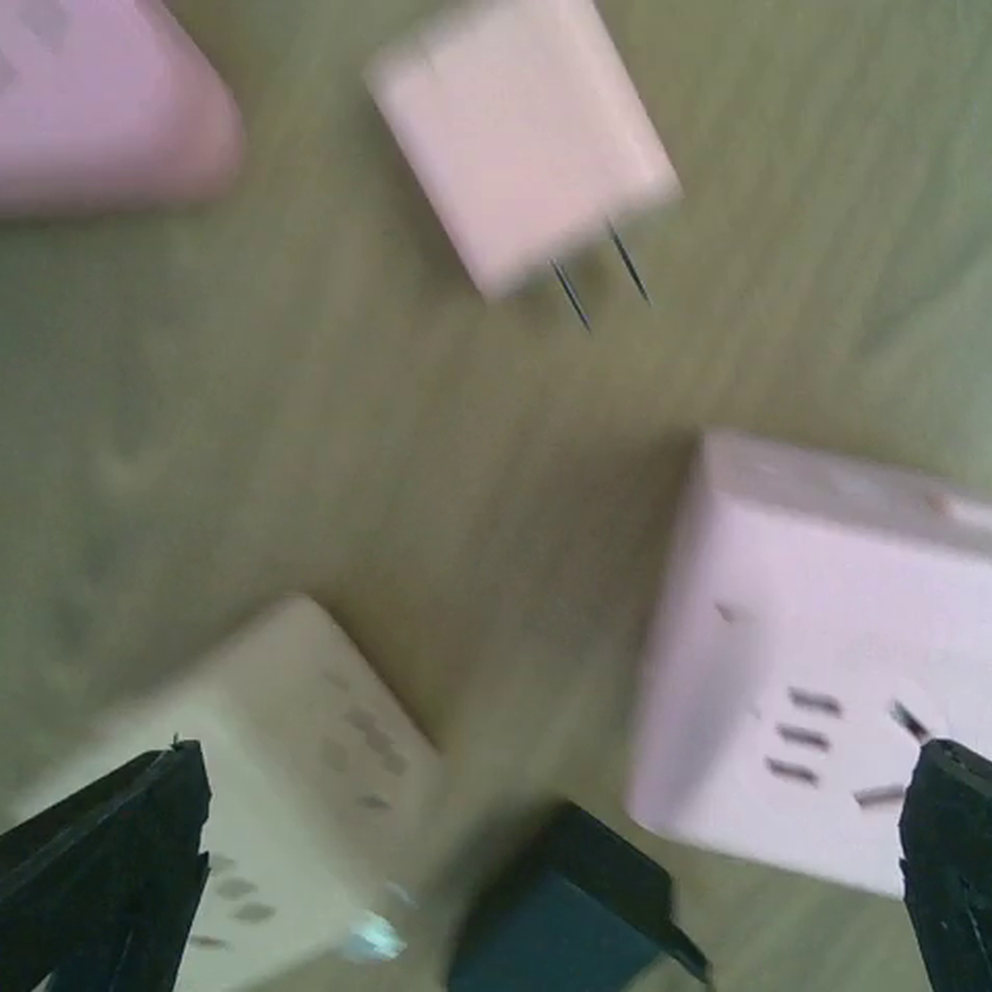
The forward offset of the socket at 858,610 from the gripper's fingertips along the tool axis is 28 millimetres.
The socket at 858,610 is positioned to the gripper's right.
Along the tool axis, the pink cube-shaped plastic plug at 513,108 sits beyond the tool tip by 83 millimetres.
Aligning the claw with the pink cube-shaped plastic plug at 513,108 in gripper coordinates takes 6 millimetres left and 74 millimetres up.
